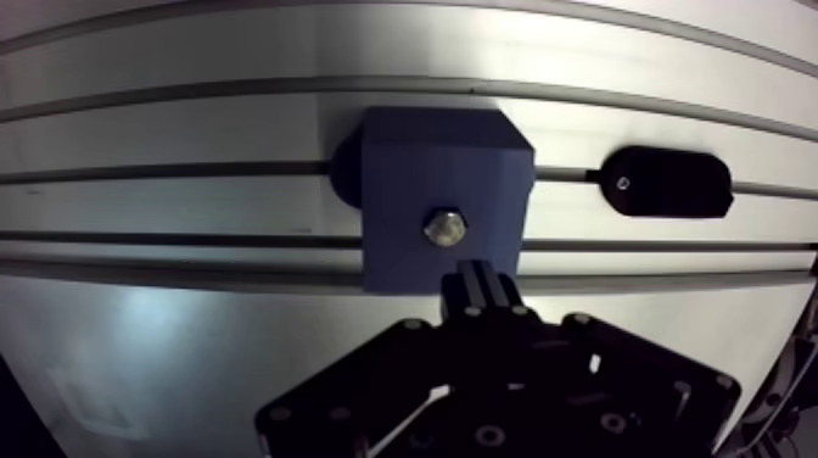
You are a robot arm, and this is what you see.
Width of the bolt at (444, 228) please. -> about 0.7 inches
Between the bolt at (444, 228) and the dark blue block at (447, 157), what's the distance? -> about 1.3 inches
